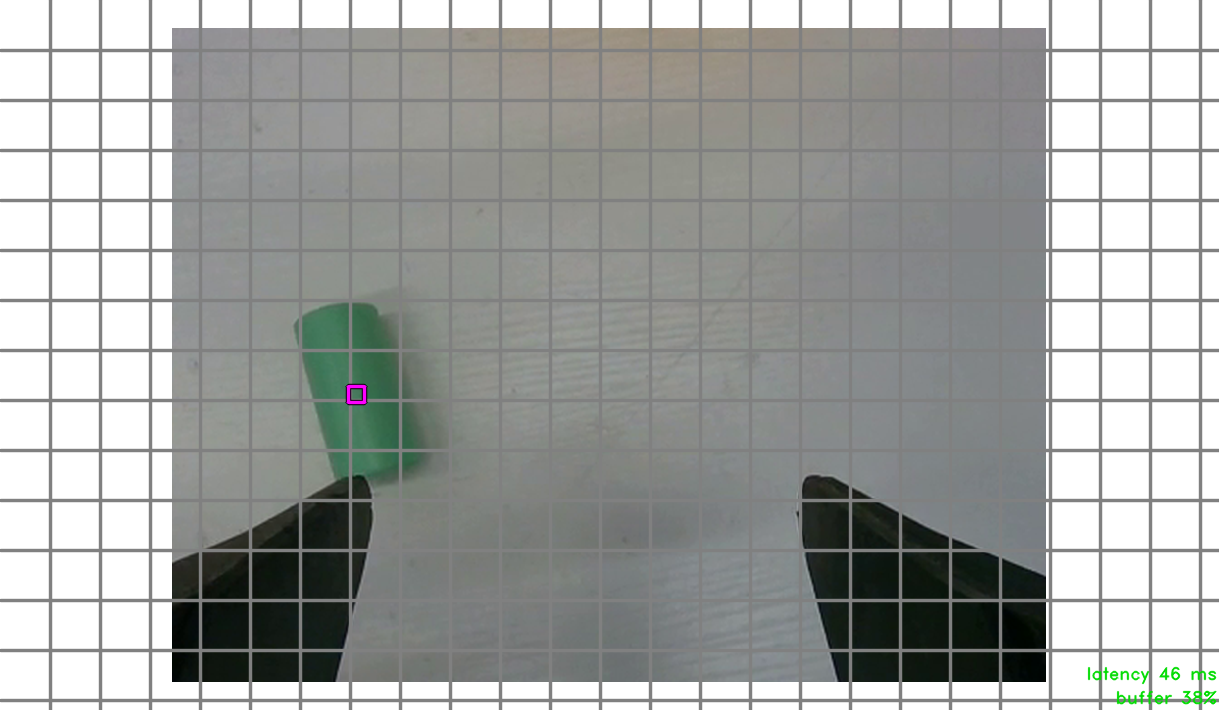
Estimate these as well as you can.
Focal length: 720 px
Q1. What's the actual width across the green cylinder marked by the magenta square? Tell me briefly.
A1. Maybe 3.1 cm.

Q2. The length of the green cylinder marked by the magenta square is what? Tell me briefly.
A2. Estimated 6.1 cm.

